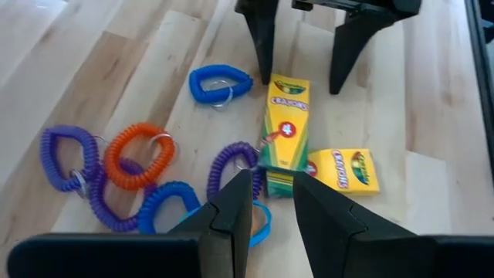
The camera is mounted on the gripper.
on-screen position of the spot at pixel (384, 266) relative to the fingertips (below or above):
below
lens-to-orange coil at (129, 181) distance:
17.0 cm
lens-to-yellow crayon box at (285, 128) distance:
20.4 cm
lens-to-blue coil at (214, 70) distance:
22.9 cm
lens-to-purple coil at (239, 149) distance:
20.5 cm
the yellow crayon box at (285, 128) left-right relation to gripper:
right
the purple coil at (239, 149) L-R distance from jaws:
left by 1.8 cm
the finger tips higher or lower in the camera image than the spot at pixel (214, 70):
lower
